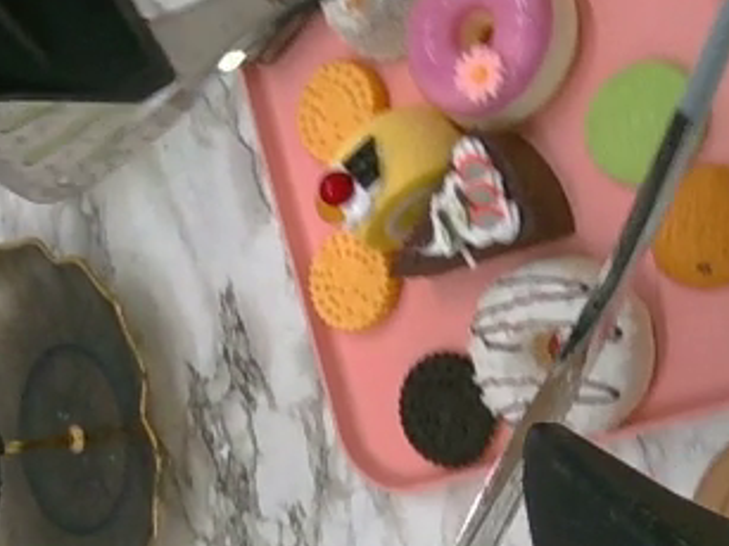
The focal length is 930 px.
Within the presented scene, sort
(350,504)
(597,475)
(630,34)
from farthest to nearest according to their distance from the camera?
(350,504) → (630,34) → (597,475)

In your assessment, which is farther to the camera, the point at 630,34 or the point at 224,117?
the point at 224,117

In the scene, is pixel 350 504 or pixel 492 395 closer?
pixel 492 395

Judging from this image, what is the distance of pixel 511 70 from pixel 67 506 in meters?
0.400

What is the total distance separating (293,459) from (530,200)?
192 mm

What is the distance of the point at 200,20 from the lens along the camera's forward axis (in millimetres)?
232

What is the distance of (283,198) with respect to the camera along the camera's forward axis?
457 millimetres

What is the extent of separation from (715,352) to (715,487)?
48 millimetres

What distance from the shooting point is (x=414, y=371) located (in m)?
0.411

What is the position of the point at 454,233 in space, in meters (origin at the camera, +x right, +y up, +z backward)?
(0.034, 0.015, -0.361)

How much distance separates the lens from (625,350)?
13.00 inches

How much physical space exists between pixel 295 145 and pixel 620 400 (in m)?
0.208

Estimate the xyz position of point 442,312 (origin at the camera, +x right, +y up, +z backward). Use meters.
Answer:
(0.033, -0.017, -0.408)

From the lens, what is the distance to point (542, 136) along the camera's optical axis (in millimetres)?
379

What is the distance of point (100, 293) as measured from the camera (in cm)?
50.5

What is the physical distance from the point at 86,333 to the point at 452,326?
0.258 metres

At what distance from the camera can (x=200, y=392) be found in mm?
509

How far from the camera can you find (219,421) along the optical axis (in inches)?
19.65

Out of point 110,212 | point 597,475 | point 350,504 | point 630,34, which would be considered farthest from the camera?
point 110,212

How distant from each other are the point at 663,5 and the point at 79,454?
0.420 metres

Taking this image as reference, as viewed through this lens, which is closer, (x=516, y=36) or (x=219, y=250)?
(x=516, y=36)

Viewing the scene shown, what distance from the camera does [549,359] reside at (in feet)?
1.154

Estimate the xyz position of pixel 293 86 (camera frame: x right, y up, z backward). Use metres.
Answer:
(-0.036, 0.091, -0.464)
